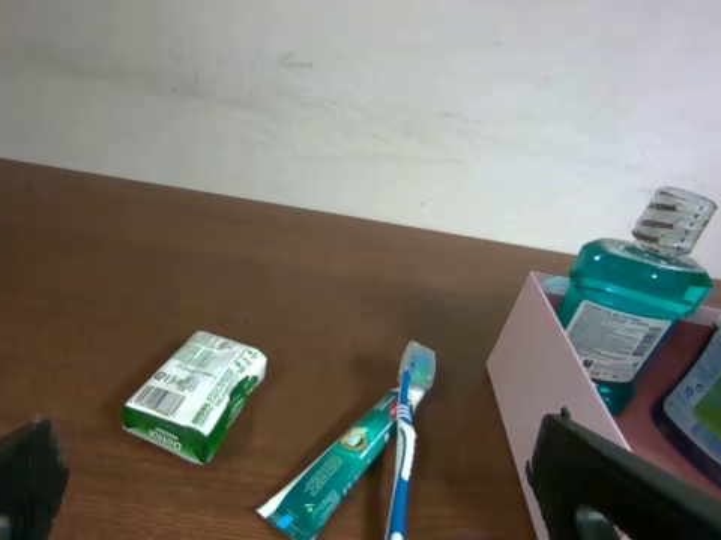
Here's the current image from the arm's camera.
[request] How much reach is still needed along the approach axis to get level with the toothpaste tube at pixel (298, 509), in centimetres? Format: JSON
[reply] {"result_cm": 10.5}
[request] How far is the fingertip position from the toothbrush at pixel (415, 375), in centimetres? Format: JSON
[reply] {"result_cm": 25.6}
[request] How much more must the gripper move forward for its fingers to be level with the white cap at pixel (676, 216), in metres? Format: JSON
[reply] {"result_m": 0.197}
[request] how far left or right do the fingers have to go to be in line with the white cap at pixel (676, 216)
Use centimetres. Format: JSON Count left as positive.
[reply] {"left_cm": -22.0}
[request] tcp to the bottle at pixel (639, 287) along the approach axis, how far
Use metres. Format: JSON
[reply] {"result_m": 0.201}
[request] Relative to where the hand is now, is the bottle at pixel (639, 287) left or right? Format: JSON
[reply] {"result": "right"}
